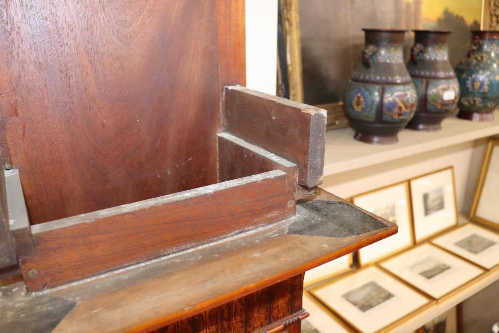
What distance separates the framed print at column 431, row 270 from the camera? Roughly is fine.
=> Maybe 1.6 meters.
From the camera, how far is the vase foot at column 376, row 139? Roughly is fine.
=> That's 1.4 meters.
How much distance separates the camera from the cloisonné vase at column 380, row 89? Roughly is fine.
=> Its depth is about 1.3 meters.
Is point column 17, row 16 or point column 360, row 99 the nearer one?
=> Going with point column 17, row 16.
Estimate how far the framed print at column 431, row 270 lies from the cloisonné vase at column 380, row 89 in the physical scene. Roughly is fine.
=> Estimated: 0.6 meters.
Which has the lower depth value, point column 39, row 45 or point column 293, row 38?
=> The closer one is point column 39, row 45.
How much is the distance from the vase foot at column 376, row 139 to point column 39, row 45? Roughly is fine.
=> About 0.8 meters.
